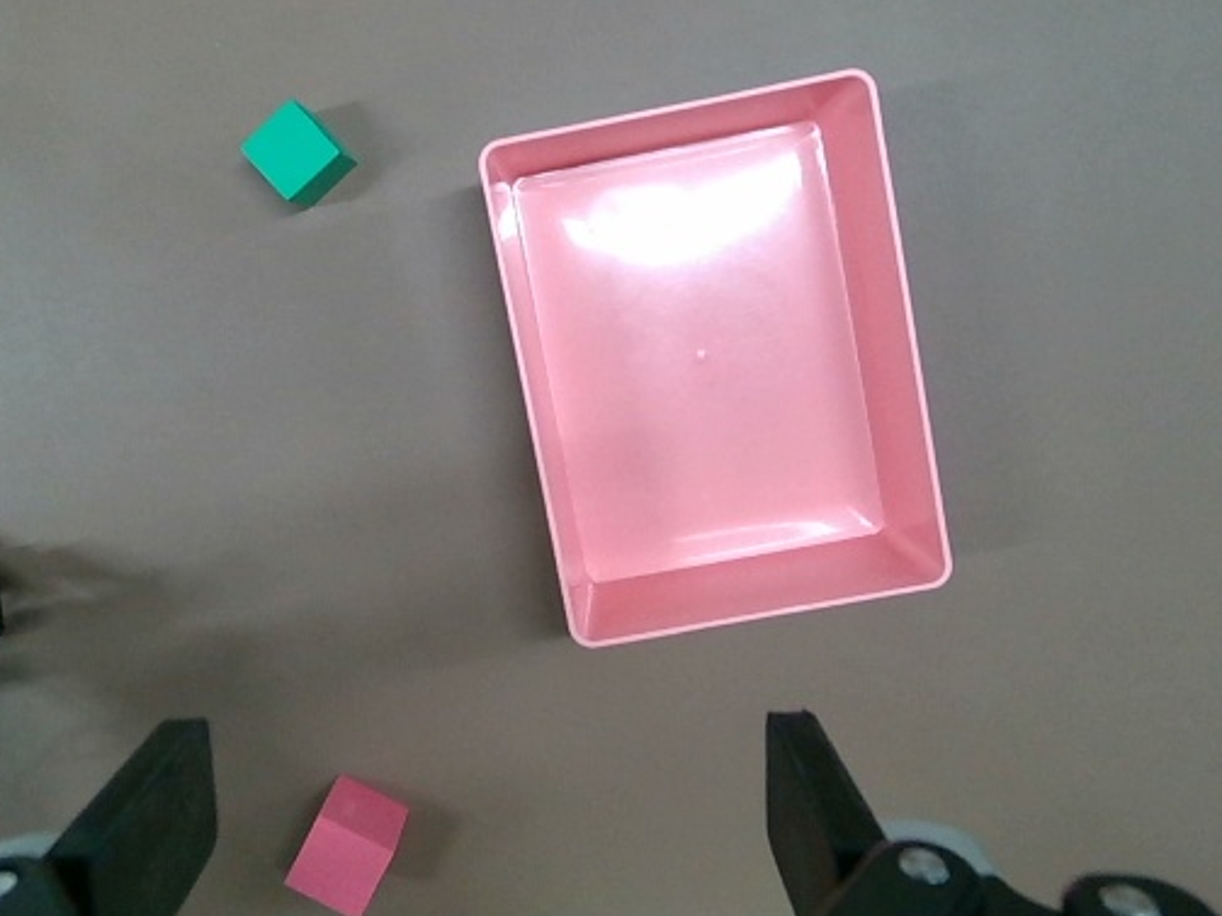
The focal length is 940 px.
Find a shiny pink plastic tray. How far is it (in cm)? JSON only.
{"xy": [700, 253], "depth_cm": 66.2}
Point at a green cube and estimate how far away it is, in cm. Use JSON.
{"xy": [295, 151], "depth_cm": 61.9}
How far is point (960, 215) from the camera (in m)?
0.654
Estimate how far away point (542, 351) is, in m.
0.673
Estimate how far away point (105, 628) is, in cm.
71.0
